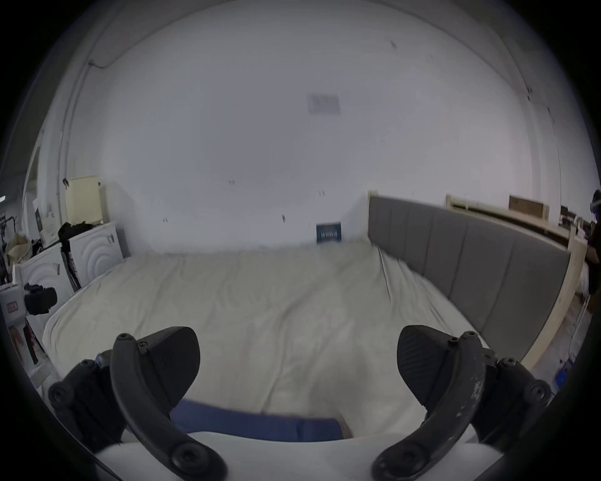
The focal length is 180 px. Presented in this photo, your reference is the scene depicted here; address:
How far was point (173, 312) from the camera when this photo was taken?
0.502 m

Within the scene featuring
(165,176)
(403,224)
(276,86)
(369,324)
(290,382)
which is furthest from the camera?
(165,176)

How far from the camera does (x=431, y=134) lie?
1044mm

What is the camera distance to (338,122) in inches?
40.52

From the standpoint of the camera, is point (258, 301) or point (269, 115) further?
point (269, 115)

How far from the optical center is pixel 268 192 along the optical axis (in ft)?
3.780

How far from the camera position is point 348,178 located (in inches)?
45.19

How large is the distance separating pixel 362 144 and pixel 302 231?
29.79 inches

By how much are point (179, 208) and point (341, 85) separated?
1.506 m

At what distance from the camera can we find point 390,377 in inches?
10.98

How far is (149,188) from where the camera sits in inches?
42.21

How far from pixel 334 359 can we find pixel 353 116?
1.363 m

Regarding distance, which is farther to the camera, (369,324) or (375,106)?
(375,106)

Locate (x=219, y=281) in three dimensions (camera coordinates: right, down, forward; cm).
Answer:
(-36.6, 18.2, 73.6)

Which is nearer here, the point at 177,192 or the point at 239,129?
the point at 239,129

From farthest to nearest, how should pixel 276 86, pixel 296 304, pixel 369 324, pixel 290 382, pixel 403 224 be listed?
1. pixel 276 86
2. pixel 403 224
3. pixel 296 304
4. pixel 369 324
5. pixel 290 382

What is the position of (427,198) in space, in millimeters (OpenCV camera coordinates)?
(1051, -353, 1204)

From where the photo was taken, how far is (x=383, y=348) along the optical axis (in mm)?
361

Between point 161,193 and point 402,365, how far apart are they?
1.609 meters

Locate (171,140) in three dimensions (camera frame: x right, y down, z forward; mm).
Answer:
(-991, -773, 979)

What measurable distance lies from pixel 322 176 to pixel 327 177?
3.4cm

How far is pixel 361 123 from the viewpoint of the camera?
1.034 metres

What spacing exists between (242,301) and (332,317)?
12.57 inches
